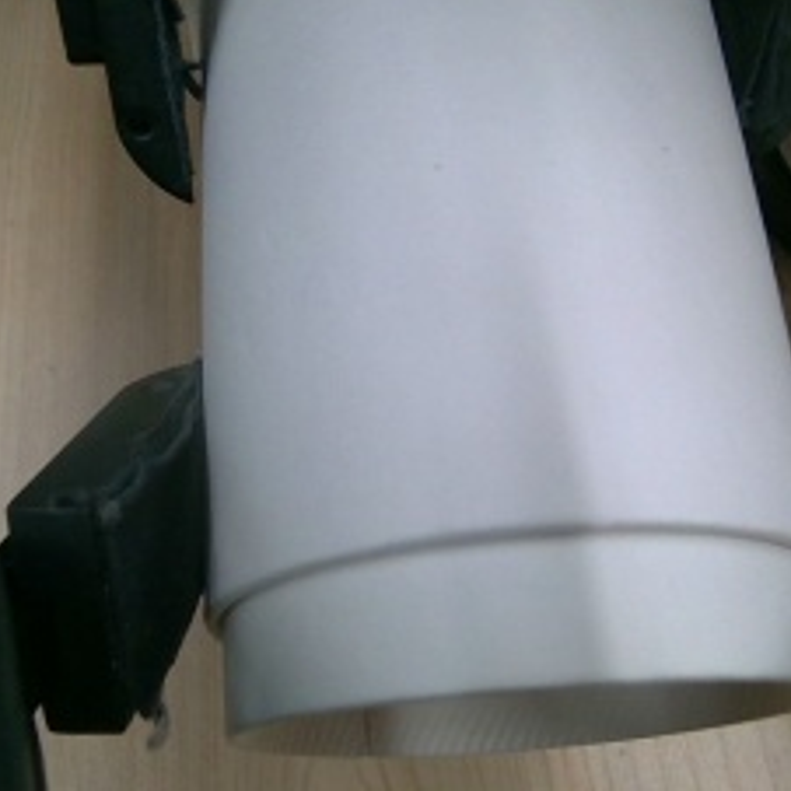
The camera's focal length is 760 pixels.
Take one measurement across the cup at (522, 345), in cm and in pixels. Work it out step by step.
Physical size ≈ 6.0 cm
Edge pixels: (206, 357), (786, 336)
Size in pixels = √((786 − 206)² + (357 − 336)²) = 580 px
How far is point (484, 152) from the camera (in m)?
0.071
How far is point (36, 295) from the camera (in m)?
0.215
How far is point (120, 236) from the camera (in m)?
0.224
